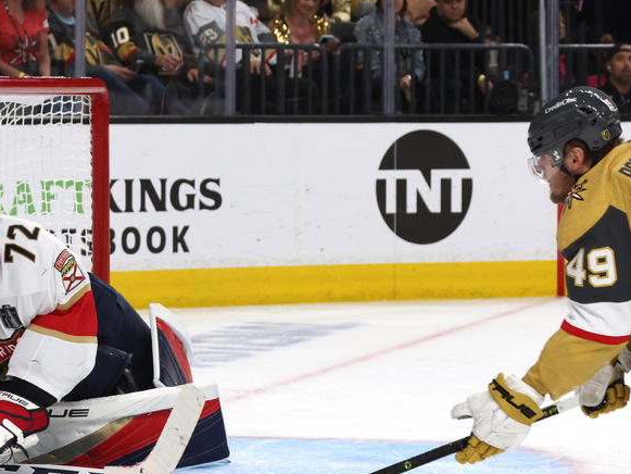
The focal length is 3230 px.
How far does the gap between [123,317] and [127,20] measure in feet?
26.7

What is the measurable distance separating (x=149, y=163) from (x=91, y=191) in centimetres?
567

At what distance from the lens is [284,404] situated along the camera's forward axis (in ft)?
32.4

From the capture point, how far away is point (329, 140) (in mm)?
15776

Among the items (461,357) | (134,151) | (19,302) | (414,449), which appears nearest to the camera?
(19,302)

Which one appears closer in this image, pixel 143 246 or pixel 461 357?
pixel 461 357

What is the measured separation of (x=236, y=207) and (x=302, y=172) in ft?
1.37

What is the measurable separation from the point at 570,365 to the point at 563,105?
0.56m

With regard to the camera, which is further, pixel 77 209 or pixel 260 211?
pixel 260 211

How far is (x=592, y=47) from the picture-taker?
16971 millimetres

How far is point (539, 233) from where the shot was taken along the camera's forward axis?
644 inches

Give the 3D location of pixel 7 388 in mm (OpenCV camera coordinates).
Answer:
(-651, 320, 6820)

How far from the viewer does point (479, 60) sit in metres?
16.6

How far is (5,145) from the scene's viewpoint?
10.2 m

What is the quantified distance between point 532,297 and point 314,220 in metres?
1.30

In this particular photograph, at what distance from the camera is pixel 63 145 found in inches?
402

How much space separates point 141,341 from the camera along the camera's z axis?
7629 millimetres

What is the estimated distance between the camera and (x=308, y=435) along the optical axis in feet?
29.1

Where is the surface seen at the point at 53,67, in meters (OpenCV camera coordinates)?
(-1.21, -0.78, 14.99)

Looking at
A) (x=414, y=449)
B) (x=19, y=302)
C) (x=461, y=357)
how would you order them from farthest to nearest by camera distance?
(x=461, y=357)
(x=414, y=449)
(x=19, y=302)

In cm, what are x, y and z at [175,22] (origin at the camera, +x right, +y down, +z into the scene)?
(-68, -104, 1568)

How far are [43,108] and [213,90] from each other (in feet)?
13.6

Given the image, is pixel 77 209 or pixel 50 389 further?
pixel 77 209
